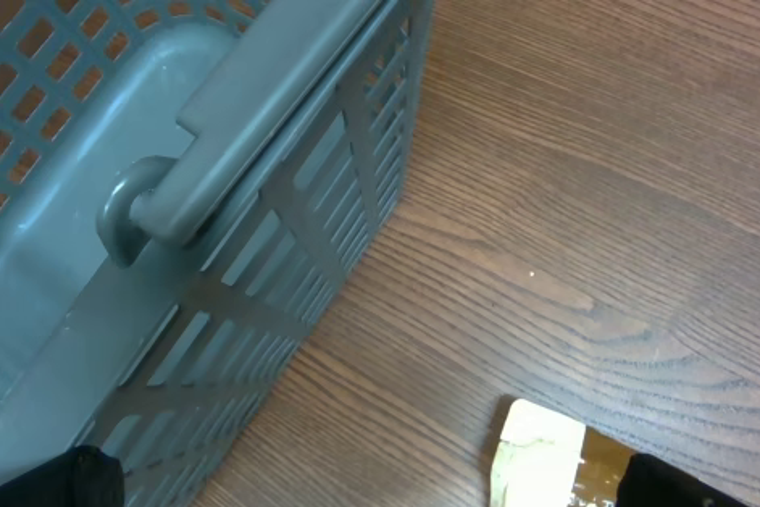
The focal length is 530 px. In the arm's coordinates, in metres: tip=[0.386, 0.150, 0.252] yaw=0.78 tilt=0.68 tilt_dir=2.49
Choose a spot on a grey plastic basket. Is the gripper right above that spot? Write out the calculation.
Grey plastic basket: at (47, 155)
Where the gripper would land: (404, 427)
Offset right in the image ≈ -0.253 m
Offset up in the image ≈ 0.186 m
Image right, in the arm's axes = (cos(yaw), sin(yaw)) = (cos(0.78), sin(0.78)) = (0.711, 0.703)
Image up, in the arm's axes = (-sin(yaw), cos(yaw)) = (-0.703, 0.711)
Move = offset right × image right + offset up × image up = -0.253 × (0.711, 0.703) + 0.186 × (-0.703, 0.711) = (-0.311, -0.046) m
New position = tip + move = (0.386, 0.150) + (-0.311, -0.046) = (0.075, 0.104) m
Length of the move = √((-0.311)² + (-0.046)²) = 0.314 m
Lined up (within 0.02 m)? 0.314 ≥ 0.02, so no
